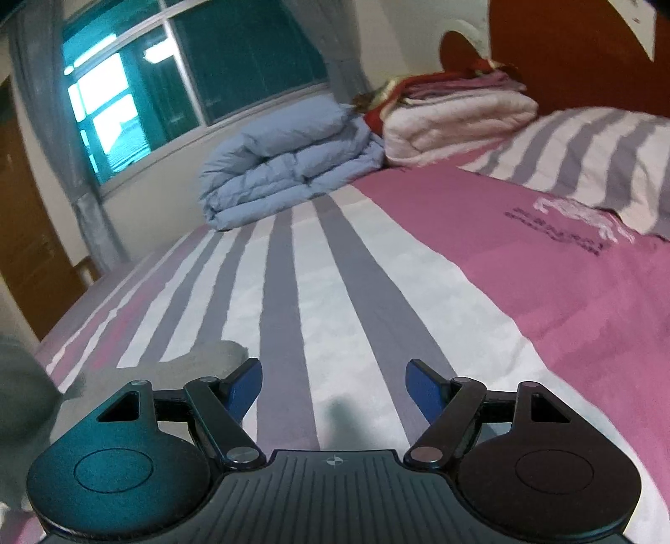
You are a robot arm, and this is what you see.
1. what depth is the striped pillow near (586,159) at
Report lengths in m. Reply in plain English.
Looking through the camera, the striped pillow near (586,159) is about 0.356 m away.
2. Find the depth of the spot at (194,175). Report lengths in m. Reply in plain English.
The estimated depth of the spot at (194,175) from the camera is 1.569 m.
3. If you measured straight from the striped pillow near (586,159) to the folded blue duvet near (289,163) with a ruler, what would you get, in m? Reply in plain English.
From the striped pillow near (586,159) to the folded blue duvet near (289,163) it is 0.737 m.
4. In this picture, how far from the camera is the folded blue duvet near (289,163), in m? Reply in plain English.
From where the picture was taken, the folded blue duvet near (289,163) is about 0.832 m away.
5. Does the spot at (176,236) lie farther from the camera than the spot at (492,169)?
Yes.
